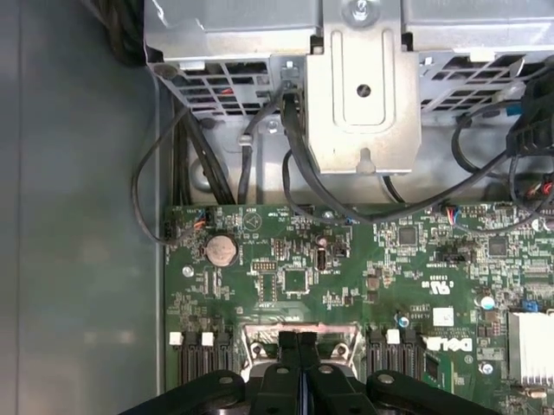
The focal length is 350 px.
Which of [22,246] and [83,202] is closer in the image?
[22,246]

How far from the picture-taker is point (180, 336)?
214 millimetres

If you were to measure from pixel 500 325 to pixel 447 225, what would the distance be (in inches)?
2.90

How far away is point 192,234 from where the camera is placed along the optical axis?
0.762ft

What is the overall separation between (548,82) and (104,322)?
0.243 m

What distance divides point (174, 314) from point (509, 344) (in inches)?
8.65

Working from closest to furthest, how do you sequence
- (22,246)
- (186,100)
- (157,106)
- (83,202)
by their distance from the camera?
(22,246)
(83,202)
(186,100)
(157,106)

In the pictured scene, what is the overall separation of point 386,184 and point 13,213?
0.665ft

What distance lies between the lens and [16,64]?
0.106 metres

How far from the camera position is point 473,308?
0.727ft

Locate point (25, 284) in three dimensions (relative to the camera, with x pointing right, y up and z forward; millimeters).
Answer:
(-81, -24, 110)

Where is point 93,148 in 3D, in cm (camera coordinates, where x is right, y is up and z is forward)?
(-8.2, 2.9, 15.4)

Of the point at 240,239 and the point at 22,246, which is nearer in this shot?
the point at 22,246

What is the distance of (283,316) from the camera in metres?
0.228

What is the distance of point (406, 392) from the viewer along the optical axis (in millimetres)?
98

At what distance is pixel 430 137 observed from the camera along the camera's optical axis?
0.241 metres

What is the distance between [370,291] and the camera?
225 millimetres

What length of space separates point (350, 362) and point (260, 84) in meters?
0.181

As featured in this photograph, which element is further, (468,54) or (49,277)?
(468,54)

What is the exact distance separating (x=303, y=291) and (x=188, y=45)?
0.159m

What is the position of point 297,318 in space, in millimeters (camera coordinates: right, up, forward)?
(15, -71, 227)

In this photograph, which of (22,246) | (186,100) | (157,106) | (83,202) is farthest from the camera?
(157,106)

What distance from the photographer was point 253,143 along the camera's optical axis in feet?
0.810
